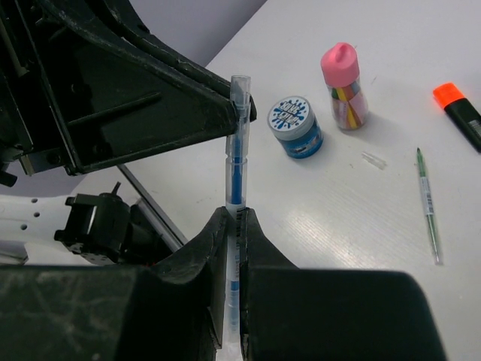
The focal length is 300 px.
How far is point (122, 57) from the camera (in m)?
0.12
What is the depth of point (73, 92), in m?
0.14
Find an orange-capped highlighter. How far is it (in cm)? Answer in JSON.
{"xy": [458, 108], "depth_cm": 36.2}
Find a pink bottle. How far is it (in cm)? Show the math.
Location: (340, 65)
Edges: (329, 89), (359, 83)
Span in the image = √((359 − 329)² + (89 − 83)²) = 31 px
True span ≈ 3.7 cm
Distance = focal length × true span / span in the image = 300 × 3.7 / 31 = 35.8 cm
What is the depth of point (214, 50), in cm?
72.6
